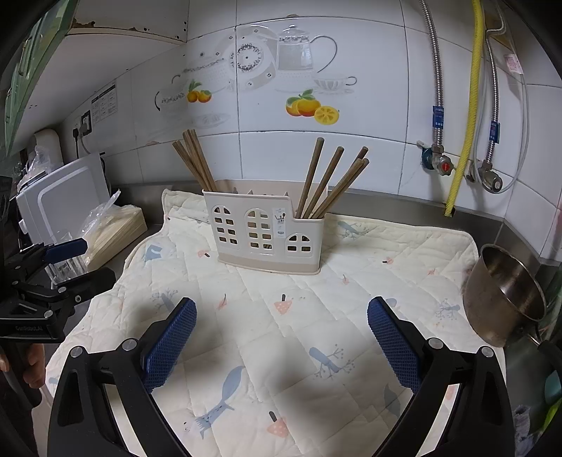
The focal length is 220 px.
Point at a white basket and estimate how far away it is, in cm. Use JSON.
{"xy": [254, 237], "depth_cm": 34.5}
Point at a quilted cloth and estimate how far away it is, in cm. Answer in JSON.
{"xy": [281, 368], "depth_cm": 22.4}
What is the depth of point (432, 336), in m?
0.233
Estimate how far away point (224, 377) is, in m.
0.211
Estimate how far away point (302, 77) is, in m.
0.315
